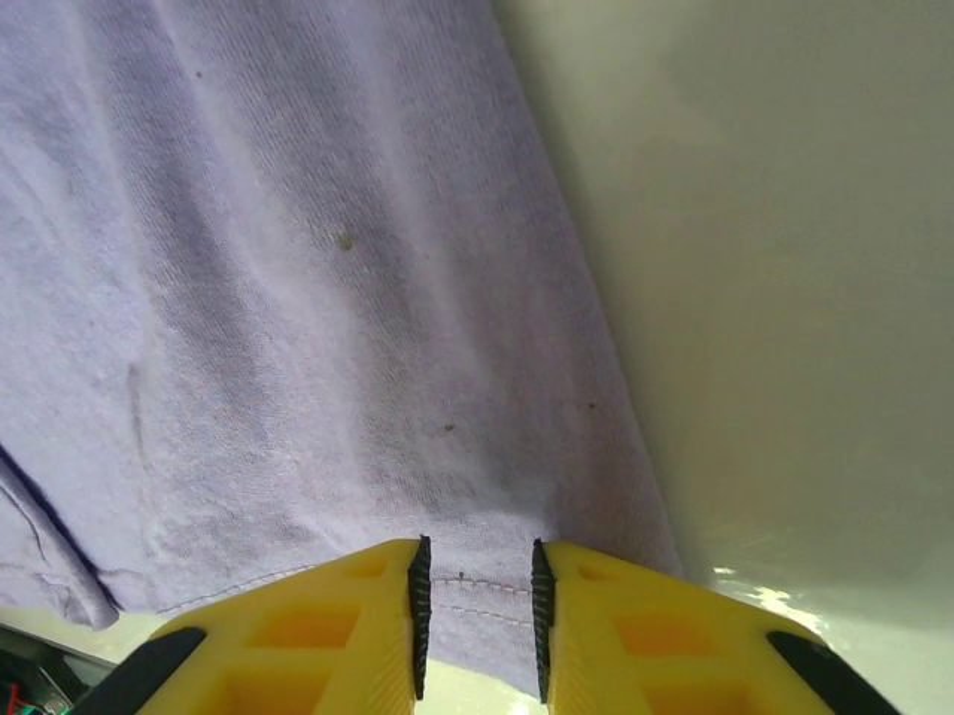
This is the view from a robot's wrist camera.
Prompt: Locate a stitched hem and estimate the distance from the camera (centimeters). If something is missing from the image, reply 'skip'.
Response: x=474, y=583, 12 cm

